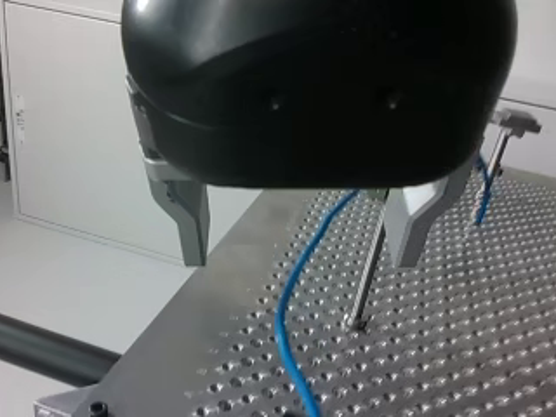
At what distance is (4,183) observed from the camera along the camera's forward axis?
6.468ft

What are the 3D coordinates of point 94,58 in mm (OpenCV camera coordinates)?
(-506, -414, 1458)

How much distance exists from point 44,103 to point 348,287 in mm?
1398

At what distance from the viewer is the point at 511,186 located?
2.453 feet

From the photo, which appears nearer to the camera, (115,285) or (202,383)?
(202,383)

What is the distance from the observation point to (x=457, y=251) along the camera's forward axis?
537mm

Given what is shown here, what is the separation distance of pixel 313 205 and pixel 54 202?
1.346 metres

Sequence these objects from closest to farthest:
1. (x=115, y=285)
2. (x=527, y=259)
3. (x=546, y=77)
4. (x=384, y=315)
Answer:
(x=384, y=315) → (x=527, y=259) → (x=546, y=77) → (x=115, y=285)

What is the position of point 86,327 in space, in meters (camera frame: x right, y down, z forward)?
(-0.496, 0.307, 1.342)

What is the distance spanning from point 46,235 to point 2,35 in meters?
0.613

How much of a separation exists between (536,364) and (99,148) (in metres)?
1.410

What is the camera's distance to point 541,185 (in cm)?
77.4

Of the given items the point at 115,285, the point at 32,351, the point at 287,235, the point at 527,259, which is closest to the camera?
the point at 32,351

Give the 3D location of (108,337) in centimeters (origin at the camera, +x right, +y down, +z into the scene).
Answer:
(-43.0, 32.9, 132.0)

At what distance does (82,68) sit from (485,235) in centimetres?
125.7

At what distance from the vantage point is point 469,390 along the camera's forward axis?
352 millimetres

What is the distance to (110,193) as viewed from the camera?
1619 millimetres

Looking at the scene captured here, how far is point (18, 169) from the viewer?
1678 mm

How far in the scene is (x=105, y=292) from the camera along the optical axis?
148.0 centimetres

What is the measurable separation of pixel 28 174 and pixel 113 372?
154.8 centimetres

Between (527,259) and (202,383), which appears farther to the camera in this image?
(527,259)

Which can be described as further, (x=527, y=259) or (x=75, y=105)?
(x=75, y=105)

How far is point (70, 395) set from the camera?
1.012 ft
